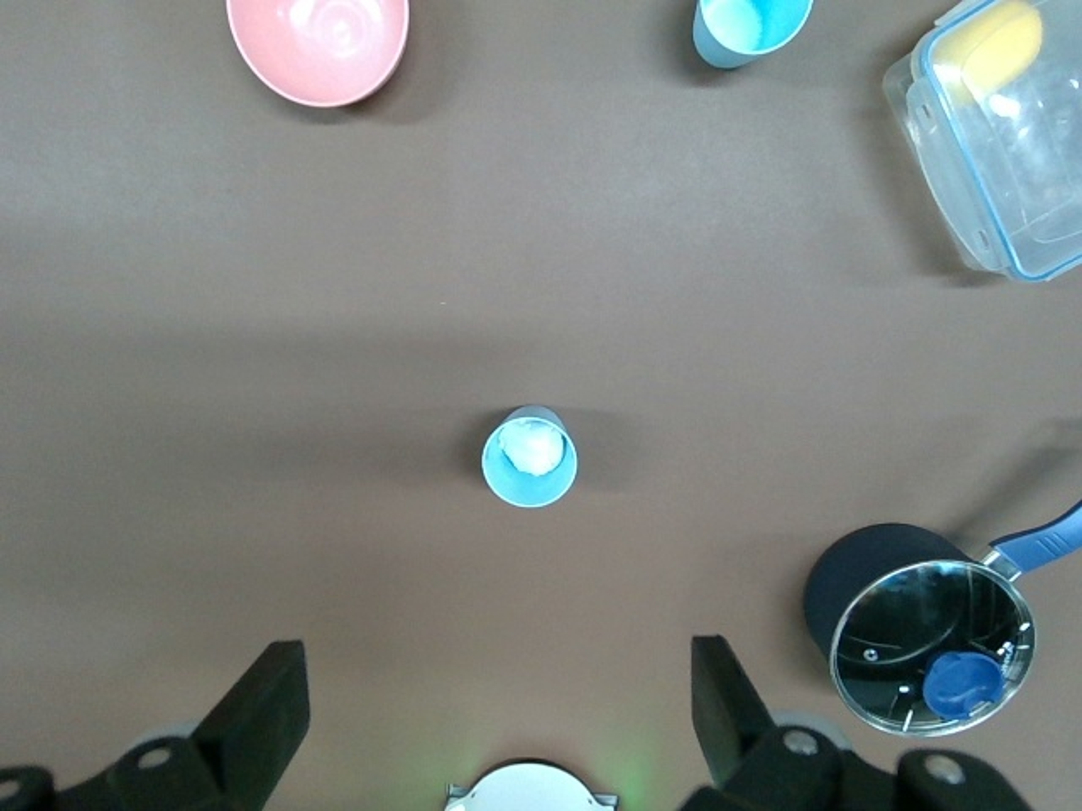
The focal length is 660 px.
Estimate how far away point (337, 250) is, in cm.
56.9
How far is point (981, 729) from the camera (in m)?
0.665
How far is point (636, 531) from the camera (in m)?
0.626
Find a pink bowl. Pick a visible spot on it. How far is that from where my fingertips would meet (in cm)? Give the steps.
Where the fingertips would meet: at (502, 646), depth ≈ 16.4 cm
Pink bowl: at (322, 51), depth ≈ 52.0 cm
Ahead = object depth - fingertip depth = 52.0 - 16.4 = 35.6 cm
Right of the fingertips ≈ -16.8 cm
Down from the fingertips ≈ -34.6 cm
Distance = √(ahead² + right² + down²) = √(35.6² + (-16.8)² + (-34.6)²) = 52.4 cm
